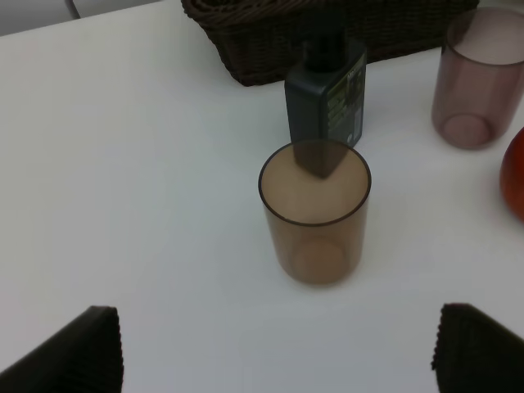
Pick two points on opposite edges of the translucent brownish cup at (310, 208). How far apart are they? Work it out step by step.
Real size ≈ 10.5 cm
Opposite edges: (301, 280), (320, 140)
Apparent size = √((320 - 301)² + (280 - 140)²) = 141 px
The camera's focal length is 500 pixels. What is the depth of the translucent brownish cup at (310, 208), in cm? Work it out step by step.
Depth = focal length · real size / apparent size = 500 · 10.5 / 141 = 37.2 cm
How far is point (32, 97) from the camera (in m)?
0.559
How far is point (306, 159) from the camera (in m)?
0.354
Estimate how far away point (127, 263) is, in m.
0.415
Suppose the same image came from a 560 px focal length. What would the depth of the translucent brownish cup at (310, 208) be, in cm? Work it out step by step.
Depth = focal length · real size / apparent size = 560 · 10.5 / 141 = 41.7 cm
